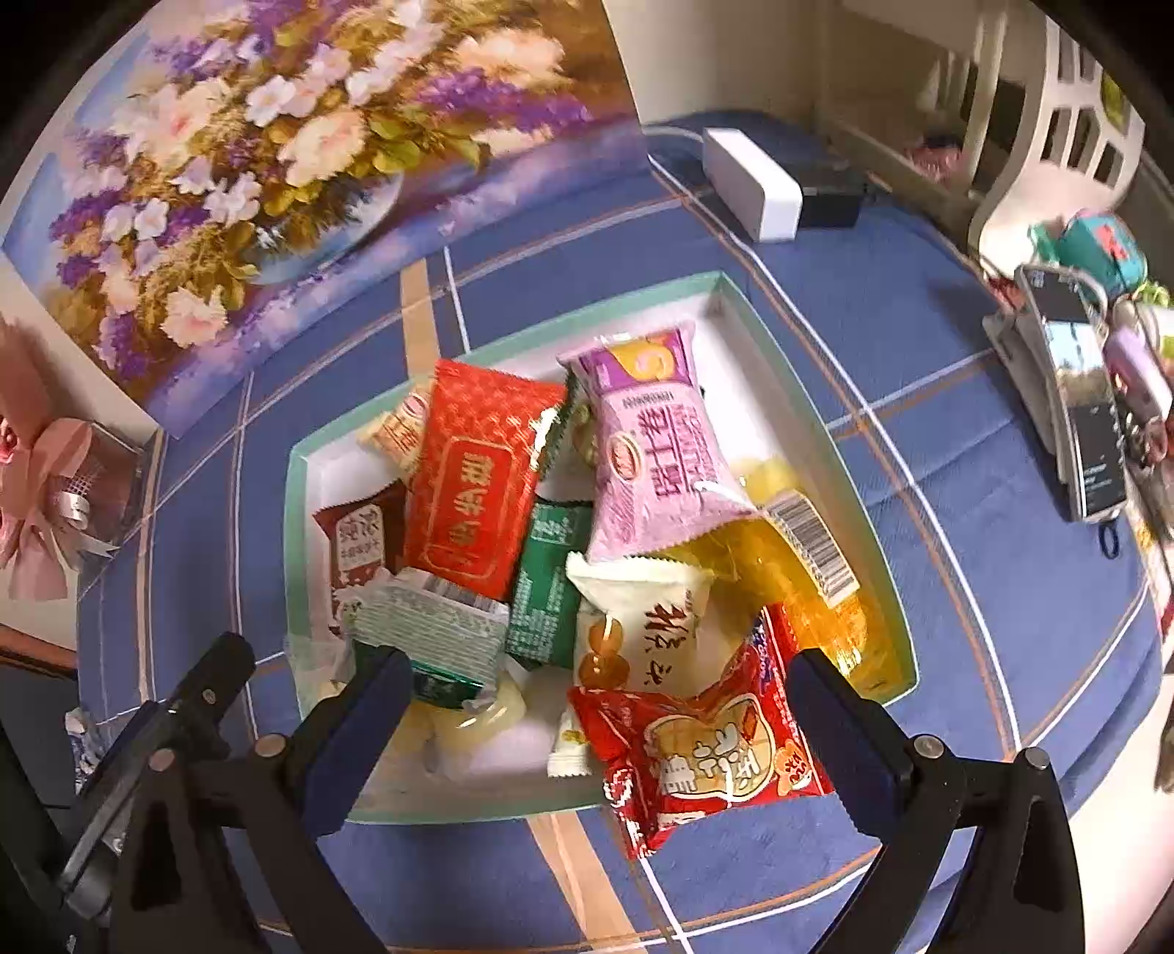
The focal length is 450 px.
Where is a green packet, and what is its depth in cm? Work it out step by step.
Location: (540, 634)
Edge pixels: (537, 665), (558, 503)
Size in the image = sqrt((558 - 537)^2 + (665 - 503)^2) = 163 px
Real size: about 7.1 cm
Depth = focal length * real size / size in the image = 450 * 7.1 / 163 = 19.6 cm
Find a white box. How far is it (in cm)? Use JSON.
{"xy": [752, 183], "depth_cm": 22.9}
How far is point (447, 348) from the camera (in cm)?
28.6
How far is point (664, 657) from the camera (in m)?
0.169
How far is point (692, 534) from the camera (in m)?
0.165
